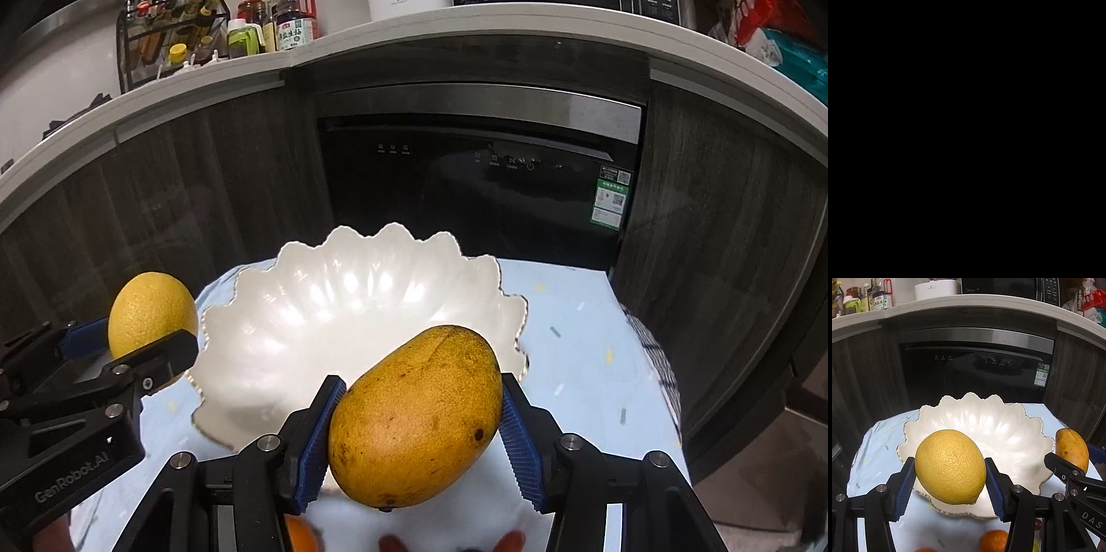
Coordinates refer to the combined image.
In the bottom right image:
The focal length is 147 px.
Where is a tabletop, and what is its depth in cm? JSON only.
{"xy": [874, 475], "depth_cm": 25.7}
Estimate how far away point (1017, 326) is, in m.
0.352
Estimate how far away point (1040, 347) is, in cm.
36.0
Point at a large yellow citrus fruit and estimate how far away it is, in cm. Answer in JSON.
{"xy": [949, 466], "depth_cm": 8.9}
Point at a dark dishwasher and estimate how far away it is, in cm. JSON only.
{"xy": [974, 368], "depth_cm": 50.0}
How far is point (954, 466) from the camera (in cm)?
8.9
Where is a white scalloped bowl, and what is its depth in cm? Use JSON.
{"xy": [998, 427], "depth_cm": 33.7}
